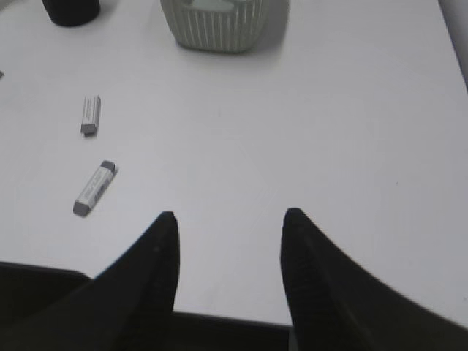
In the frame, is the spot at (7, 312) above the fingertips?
No
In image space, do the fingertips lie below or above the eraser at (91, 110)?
Below
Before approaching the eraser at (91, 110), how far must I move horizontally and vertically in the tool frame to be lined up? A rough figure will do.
0.17 meters left / 0.05 meters down
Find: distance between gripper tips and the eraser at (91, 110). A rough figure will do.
Approx. 0.38 meters
